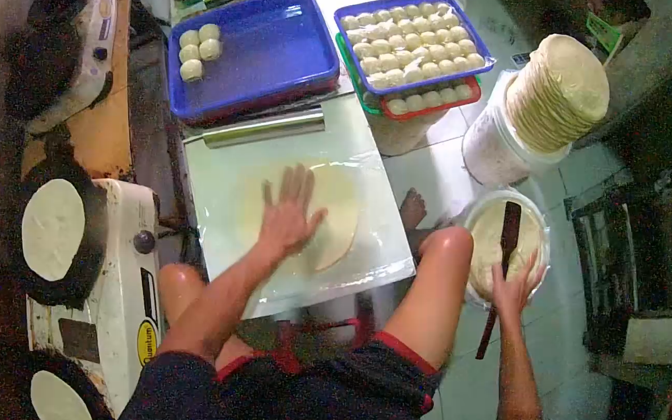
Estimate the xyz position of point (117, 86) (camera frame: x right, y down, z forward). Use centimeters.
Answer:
(-59.2, -33.4, 67.5)

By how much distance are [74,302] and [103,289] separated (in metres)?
0.088

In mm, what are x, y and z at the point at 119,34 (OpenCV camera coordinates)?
(-647, -538, 698)

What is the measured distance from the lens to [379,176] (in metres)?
0.617

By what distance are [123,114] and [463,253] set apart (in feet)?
2.857

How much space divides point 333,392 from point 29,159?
854mm

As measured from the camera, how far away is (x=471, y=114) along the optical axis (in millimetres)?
1188

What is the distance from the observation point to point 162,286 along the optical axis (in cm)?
58.0

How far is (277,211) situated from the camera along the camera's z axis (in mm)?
590

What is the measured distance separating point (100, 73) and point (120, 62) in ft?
0.235

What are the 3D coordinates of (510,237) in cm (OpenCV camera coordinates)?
(44.2, 7.6, 71.6)

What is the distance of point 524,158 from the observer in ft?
2.647

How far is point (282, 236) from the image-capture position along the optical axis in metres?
0.571

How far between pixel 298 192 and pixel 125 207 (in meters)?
0.355

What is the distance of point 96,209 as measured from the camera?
50.4 cm

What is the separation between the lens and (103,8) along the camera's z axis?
2.198 ft

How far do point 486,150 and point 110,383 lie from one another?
1173 millimetres

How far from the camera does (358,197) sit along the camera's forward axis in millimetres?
613
